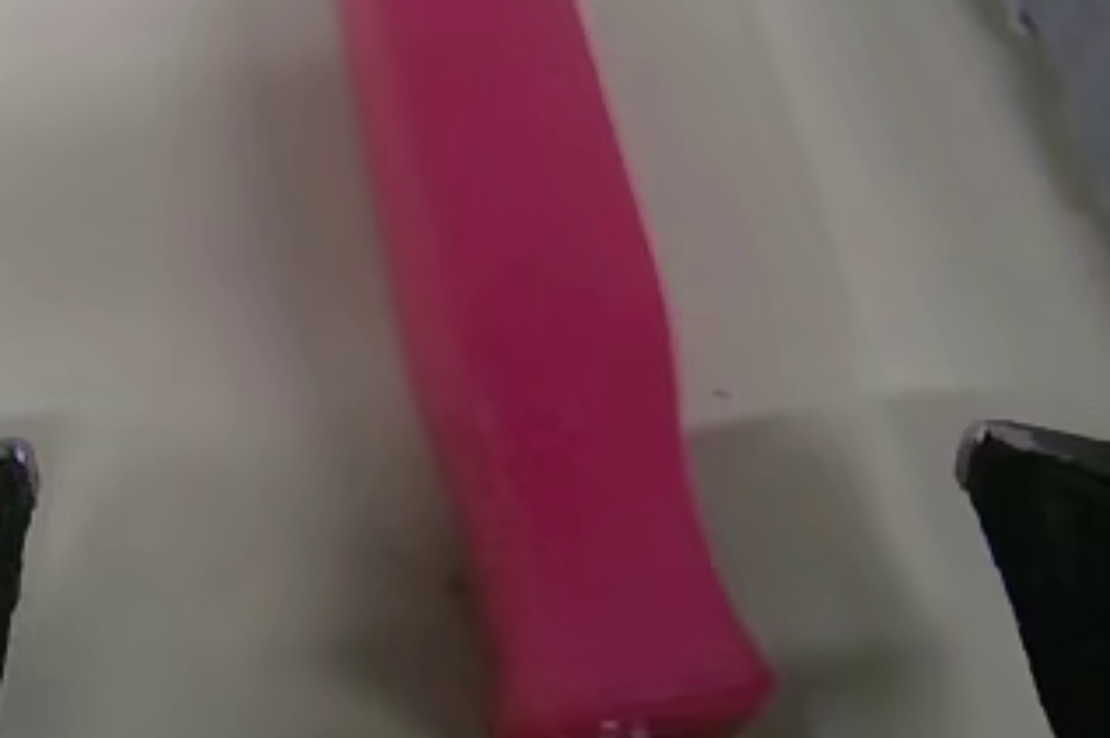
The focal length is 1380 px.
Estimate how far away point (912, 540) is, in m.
0.108
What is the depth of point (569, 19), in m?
0.117
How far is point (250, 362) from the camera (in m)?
0.113
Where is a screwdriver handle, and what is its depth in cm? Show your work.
Pixel: (537, 414)
Opposite edges: (396, 316), (654, 254)
Apparent size = √((654 - 396)² + (316 - 254)²) = 265 px
Real size ≈ 2.0 cm
Depth = focal length × real size / apparent size = 1380 × 2.0 / 265 = 10.4 cm
